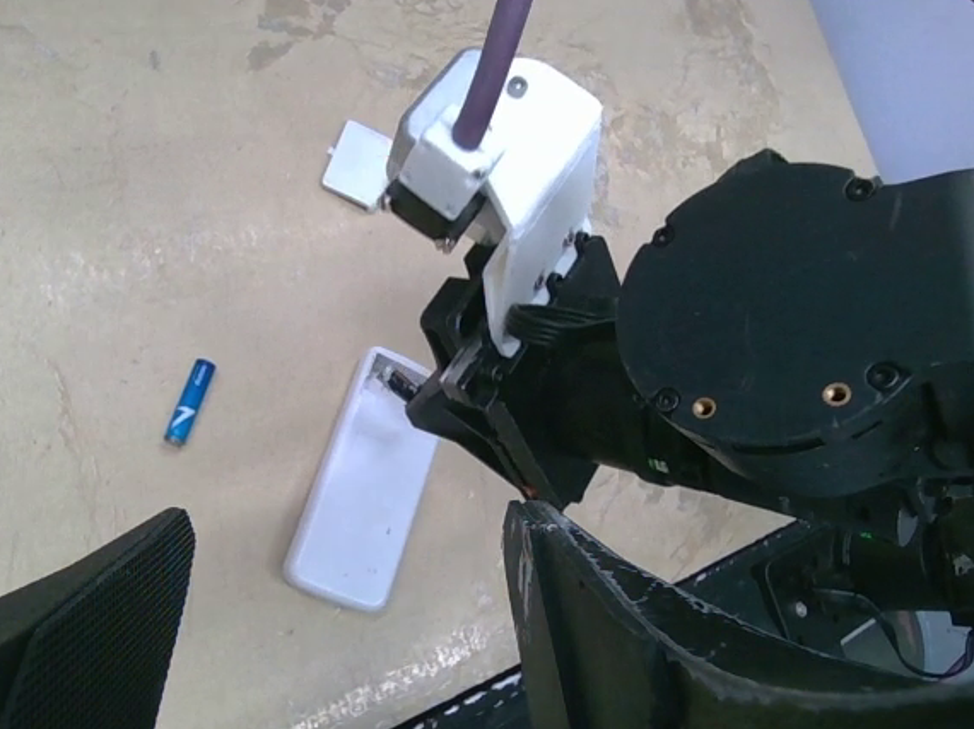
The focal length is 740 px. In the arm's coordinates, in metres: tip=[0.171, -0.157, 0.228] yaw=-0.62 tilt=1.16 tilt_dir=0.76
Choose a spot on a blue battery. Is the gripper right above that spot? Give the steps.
Blue battery: pixel (181, 420)
Spot straight below the gripper: (190, 565)
Error right in the image ≈ -0.010 m
Error up in the image ≈ 0.065 m
Image right, in the arm's axes = (cos(yaw), sin(yaw)) = (cos(-0.62), sin(-0.62)) = (0.814, -0.581)
Image up, in the arm's axes = (-sin(yaw), cos(yaw)) = (0.581, 0.814)
Move = error right × image right + error up × image up = -0.010 × (0.814, -0.581) + 0.065 × (0.581, 0.814) = (0.030, 0.059) m
Goal = tip + move = (0.171, -0.157) + (0.030, 0.059) = (0.201, -0.098) m
Distance to move = √(0.030² + 0.059²) = 0.066 m
Lined up (within 0.02 m)? 0.066 ≥ 0.02, so no
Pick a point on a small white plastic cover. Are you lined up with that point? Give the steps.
Small white plastic cover: pixel (352, 531)
Spot straight below the gripper: (190, 565)
Error right in the image ≈ 0.075 m
Error up in the image ≈ 0.018 m
Image right, in the arm's axes = (cos(yaw), sin(yaw)) = (cos(-0.62), sin(-0.62)) = (0.814, -0.581)
Image up, in the arm's axes = (-sin(yaw), cos(yaw)) = (0.581, 0.814)
Move = error right × image right + error up × image up = 0.075 × (0.814, -0.581) + 0.018 × (0.581, 0.814) = (0.072, -0.029) m
Goal = tip + move = (0.171, -0.157) + (0.072, -0.029) = (0.243, -0.186) m
Distance to move = √(0.072² + (-0.029)²) = 0.078 m
Lined up (within 0.02 m)? 0.078 ≥ 0.02, so no
